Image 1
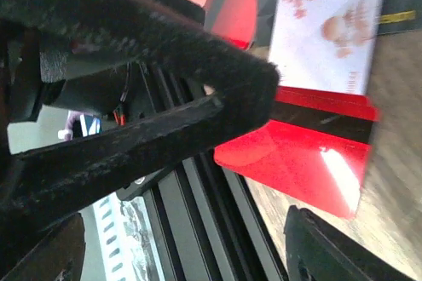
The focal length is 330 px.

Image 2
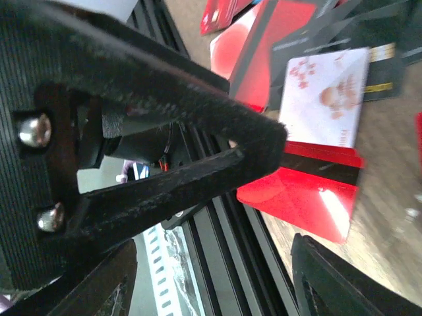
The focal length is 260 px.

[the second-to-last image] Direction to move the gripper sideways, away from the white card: left.
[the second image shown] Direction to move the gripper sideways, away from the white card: left.
